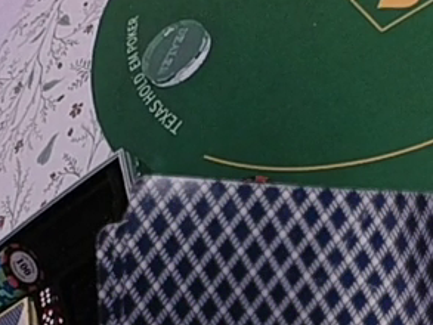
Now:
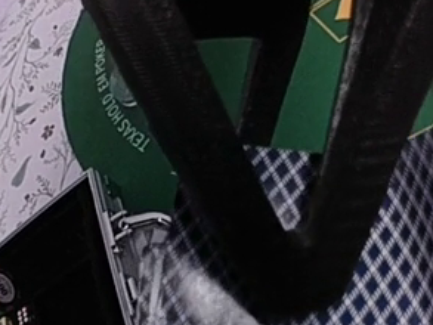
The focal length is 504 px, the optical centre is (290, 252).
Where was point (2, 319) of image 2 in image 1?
[24, 300]
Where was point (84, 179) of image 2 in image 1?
[114, 160]
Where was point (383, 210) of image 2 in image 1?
moved
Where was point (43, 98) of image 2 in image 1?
[72, 75]
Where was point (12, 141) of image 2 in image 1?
[39, 117]
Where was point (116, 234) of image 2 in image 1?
hidden
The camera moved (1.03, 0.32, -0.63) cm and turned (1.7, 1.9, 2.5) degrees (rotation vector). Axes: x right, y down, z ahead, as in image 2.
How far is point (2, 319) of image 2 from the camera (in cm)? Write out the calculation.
Match in image 1: (24, 300)
Lens distortion: too large to triangulate
Estimated depth ≈ 32.8 cm
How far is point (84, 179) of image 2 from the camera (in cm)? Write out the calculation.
Match in image 1: (114, 160)
Lens distortion: too large to triangulate
Estimated depth ≈ 32.5 cm
